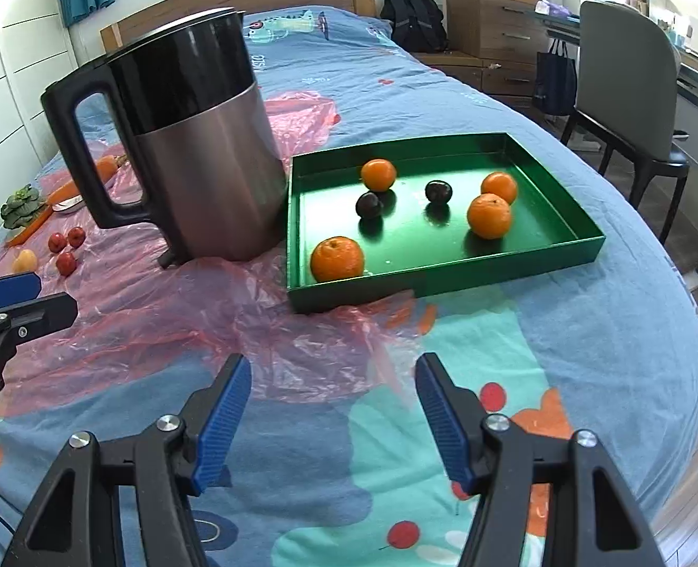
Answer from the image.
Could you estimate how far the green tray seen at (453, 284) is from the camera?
About 25.4 cm
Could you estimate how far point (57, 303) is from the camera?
About 11.1 cm
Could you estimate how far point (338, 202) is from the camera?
About 35.3 cm
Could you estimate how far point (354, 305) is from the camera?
About 24.9 cm
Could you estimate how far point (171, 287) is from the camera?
About 27.1 cm
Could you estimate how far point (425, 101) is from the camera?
About 56.1 cm
